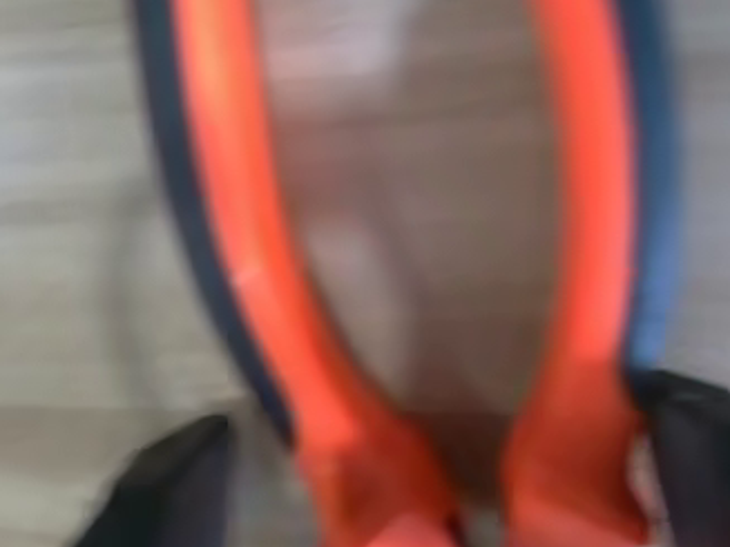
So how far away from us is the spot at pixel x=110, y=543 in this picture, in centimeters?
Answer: The spot at pixel x=110, y=543 lies at roughly 9.3 centimeters from the camera.
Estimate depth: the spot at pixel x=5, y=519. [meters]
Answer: The spot at pixel x=5, y=519 is at a depth of 0.140 meters.
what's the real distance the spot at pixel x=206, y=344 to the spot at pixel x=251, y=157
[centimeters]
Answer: The distance from the spot at pixel x=206, y=344 to the spot at pixel x=251, y=157 is 3.2 centimeters.
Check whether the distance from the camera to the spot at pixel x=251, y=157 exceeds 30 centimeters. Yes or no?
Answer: no
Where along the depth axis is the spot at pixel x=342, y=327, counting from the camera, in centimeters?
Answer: The distance between the lens and the spot at pixel x=342, y=327 is 12.7 centimeters.
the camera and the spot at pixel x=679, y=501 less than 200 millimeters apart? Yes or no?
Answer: yes
